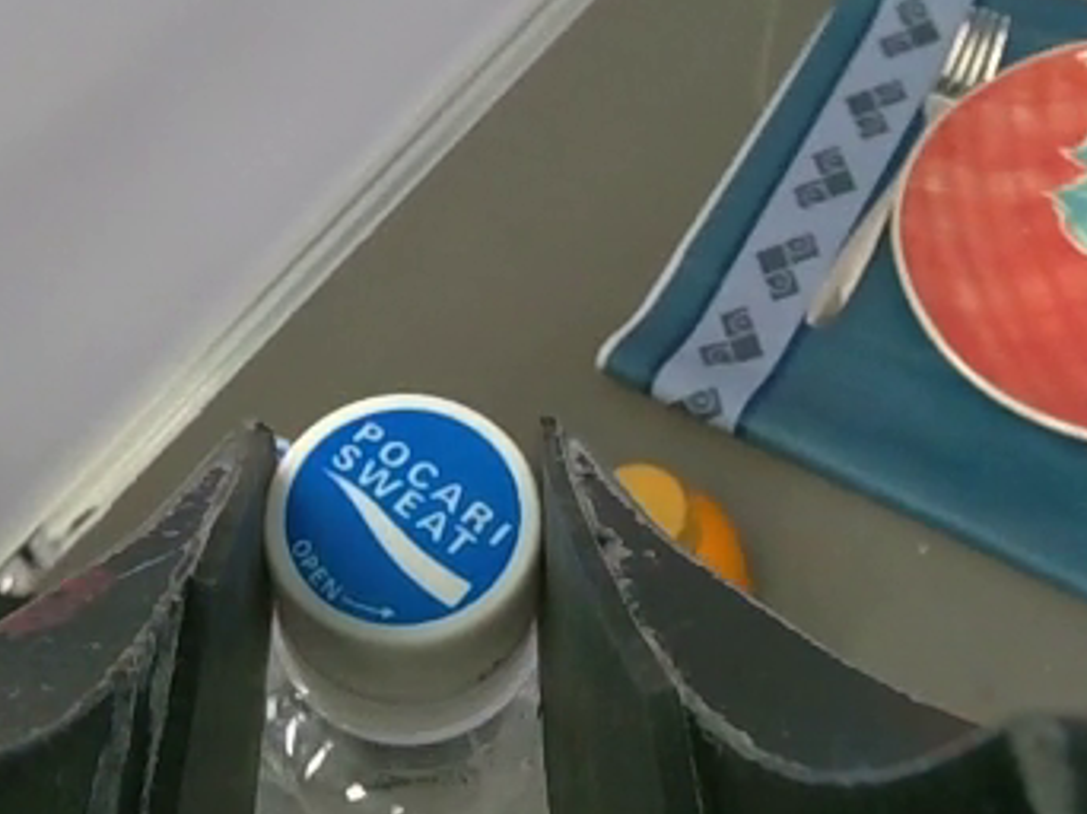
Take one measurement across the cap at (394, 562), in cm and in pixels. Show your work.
True size ~ 2.2 cm
Opposite edges: (268, 562), (538, 562)
Apparent size = 538 - 268 = 270 px
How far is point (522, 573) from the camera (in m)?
0.098
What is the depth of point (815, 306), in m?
0.619
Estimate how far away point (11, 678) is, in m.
0.074
